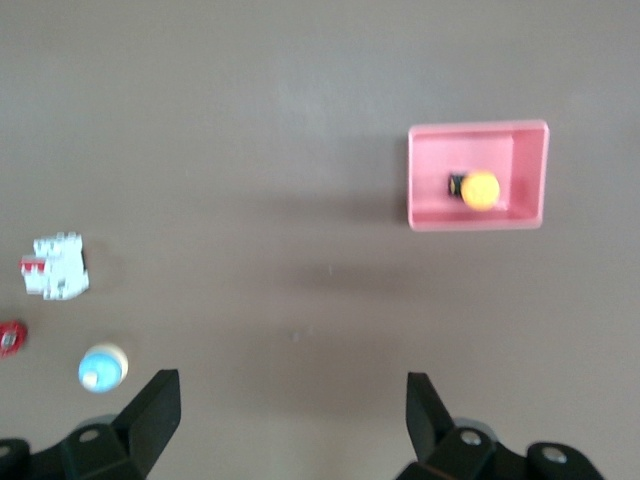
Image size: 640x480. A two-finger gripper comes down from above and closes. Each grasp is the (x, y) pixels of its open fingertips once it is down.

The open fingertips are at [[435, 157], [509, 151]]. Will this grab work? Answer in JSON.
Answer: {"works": false, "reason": "misses"}

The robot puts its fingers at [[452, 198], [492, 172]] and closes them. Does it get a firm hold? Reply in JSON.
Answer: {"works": true}

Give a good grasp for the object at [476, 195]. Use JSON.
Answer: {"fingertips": [[464, 213], [482, 162]]}

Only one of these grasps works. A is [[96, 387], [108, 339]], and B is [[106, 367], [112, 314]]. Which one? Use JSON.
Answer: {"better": "A", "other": "finger_hits_object"}

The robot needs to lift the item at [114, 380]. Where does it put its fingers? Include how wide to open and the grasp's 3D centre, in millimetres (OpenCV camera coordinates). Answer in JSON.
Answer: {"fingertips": [[85, 345], [125, 385]], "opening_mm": 82, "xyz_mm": [-315, 180, 558]}

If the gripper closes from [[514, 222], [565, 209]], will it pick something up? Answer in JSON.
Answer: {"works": false, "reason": "finger_hits_object"}

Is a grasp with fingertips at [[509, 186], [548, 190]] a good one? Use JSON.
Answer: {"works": true}

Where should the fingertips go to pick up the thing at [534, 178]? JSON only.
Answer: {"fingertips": [[499, 200], [499, 235]]}

